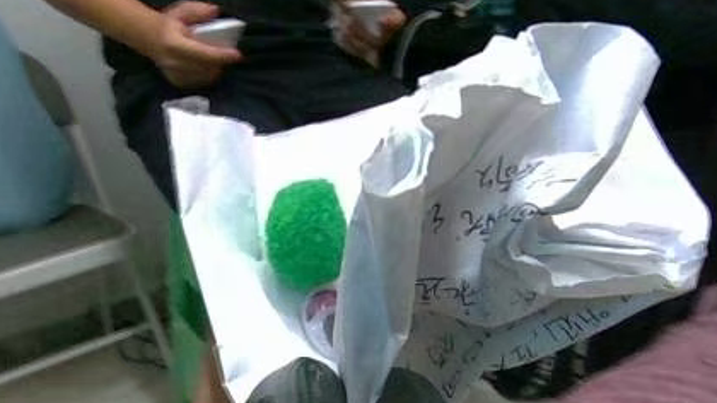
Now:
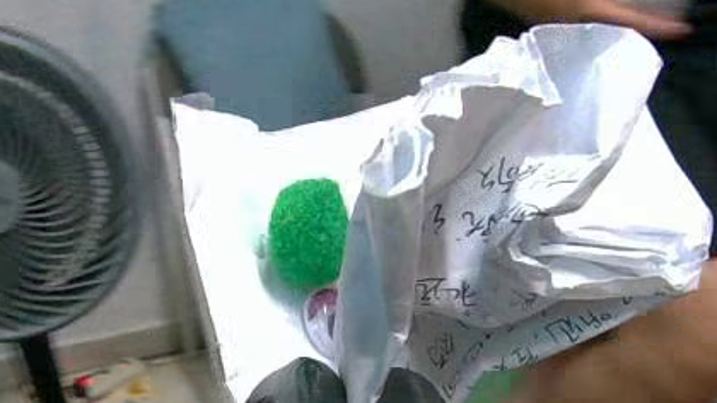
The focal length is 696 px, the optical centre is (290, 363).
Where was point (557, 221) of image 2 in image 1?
moved
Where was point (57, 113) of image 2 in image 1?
out of view
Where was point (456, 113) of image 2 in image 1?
on the gripper
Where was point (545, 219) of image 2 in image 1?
moved
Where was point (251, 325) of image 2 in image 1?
moved
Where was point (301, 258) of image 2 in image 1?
moved
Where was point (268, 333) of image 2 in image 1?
moved
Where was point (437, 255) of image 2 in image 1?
moved
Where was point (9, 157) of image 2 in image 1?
out of view
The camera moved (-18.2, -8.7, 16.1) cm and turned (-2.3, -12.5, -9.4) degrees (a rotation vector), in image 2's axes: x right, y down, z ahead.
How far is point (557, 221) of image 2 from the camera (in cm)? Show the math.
Same point in image 1: it moved, so can't triangulate
Depth by eye ≈ 10.0 cm
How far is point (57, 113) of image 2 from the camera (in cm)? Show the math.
Same point in image 1: out of view, so can't triangulate
Depth by eye ≈ 57.4 cm
